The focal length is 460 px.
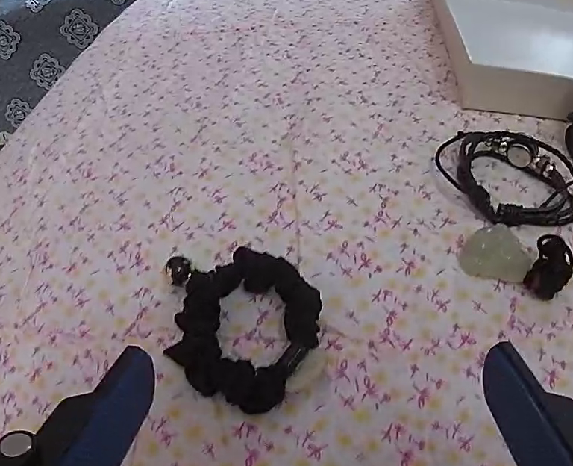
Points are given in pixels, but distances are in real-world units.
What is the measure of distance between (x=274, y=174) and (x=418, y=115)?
0.334ft

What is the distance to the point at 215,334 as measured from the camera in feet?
0.58

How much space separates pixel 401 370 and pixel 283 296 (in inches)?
2.17

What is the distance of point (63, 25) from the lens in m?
0.73

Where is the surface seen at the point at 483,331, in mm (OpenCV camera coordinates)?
(80, 41, 173)

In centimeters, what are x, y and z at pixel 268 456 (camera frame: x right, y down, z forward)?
(-0.7, 7.9, 14.9)

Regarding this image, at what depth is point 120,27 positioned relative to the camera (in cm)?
42.1

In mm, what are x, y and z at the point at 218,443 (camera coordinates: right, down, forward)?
(-26, 76, 154)

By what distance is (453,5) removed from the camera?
1.289ft

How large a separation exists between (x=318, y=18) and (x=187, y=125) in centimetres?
18.4

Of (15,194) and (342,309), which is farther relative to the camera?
(15,194)

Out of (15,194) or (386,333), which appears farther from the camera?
(15,194)

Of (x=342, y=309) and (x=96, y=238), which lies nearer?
(x=342, y=309)

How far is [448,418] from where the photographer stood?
151 mm

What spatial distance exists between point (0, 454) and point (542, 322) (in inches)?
7.63

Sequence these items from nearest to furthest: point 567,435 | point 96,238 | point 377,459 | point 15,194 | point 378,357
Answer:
point 567,435, point 377,459, point 378,357, point 96,238, point 15,194

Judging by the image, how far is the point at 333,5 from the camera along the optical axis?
40.7 cm

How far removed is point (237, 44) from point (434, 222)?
236 millimetres

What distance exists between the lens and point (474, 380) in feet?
0.52

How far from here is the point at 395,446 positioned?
14.7 cm

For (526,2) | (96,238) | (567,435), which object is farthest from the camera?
(526,2)

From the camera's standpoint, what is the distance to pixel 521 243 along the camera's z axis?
0.662 ft

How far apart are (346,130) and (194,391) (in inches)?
6.79
